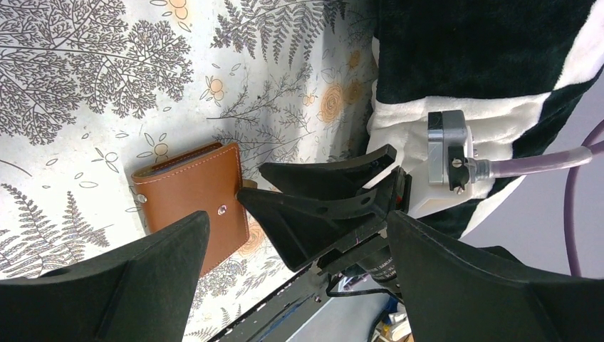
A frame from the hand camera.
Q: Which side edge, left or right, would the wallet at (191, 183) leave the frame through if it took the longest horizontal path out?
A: right
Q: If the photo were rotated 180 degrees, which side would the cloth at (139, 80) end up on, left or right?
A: right
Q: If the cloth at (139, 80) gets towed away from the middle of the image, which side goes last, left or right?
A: right
